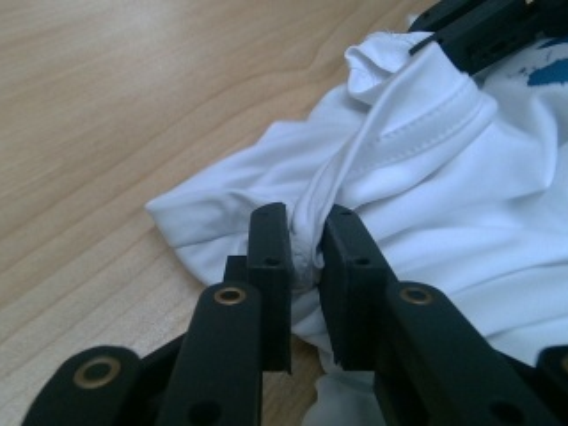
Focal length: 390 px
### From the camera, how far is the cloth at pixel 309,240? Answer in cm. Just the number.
9.6

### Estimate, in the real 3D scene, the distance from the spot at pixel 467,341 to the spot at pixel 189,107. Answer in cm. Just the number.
13.7

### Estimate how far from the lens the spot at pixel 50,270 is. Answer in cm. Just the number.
11.8

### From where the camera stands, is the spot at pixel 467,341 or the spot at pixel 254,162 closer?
spot at pixel 467,341

